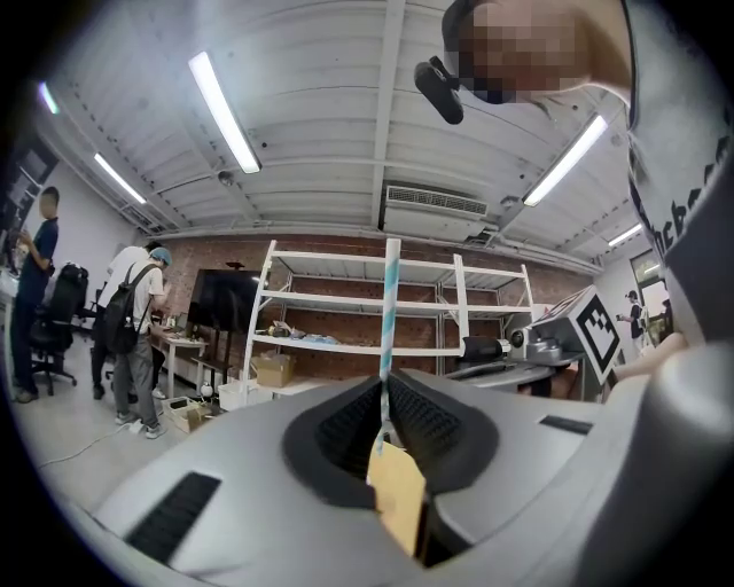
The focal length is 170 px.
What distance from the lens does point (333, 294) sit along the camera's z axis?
2.052 m

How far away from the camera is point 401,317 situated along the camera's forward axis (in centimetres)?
203.5

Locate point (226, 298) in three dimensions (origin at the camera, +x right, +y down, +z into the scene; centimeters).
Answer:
(-160.8, 8.4, 153.8)

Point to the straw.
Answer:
[391,310]

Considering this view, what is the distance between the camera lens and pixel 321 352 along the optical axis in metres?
1.816

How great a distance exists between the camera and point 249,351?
1.246 meters

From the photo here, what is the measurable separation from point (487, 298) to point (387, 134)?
232.9 cm

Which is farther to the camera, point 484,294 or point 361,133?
point 484,294

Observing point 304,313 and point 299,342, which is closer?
point 299,342

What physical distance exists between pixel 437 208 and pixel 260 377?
241.1cm

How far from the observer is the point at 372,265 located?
171.0cm

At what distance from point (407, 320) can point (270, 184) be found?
2.363m

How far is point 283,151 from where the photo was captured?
1331 mm

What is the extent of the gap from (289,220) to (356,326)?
1.914 metres

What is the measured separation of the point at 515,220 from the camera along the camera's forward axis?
1847 mm

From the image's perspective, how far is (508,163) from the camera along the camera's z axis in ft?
4.174

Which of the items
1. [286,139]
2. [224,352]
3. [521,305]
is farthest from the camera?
[521,305]

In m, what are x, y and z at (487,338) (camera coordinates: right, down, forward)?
(0.773, 0.329, 1.042)
